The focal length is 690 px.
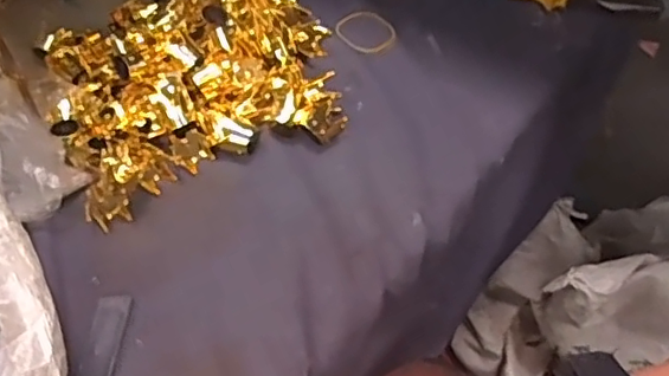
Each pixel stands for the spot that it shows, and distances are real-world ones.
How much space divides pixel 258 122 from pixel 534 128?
19.4cm

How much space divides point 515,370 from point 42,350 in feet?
1.430

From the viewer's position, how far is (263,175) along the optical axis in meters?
0.464

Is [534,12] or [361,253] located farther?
[534,12]

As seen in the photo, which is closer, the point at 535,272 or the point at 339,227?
the point at 339,227

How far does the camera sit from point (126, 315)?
40.9 cm

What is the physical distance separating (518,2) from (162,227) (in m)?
0.318

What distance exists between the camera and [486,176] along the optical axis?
44.9 cm

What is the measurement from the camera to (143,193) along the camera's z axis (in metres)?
0.463

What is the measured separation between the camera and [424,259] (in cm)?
42.2

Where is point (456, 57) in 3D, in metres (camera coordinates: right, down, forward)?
(0.091, -0.097, 0.508)

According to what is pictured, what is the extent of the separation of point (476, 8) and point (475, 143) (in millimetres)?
138

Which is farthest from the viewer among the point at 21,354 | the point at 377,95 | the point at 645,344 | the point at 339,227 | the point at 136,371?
the point at 645,344

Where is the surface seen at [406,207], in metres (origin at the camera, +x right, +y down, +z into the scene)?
(0.045, 0.012, 0.430)

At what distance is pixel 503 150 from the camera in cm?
45.8

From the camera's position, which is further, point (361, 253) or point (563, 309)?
point (563, 309)

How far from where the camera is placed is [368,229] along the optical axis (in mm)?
425

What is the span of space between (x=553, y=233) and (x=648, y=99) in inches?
27.27

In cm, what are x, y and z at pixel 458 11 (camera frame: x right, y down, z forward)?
(9.8, -13.9, 53.6)

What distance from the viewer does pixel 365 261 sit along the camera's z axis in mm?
411

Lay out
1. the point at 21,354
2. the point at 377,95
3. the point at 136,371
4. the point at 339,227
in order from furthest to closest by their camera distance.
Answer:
the point at 377,95
the point at 339,227
the point at 136,371
the point at 21,354

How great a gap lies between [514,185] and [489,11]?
0.141 m

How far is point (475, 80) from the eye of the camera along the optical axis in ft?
1.602
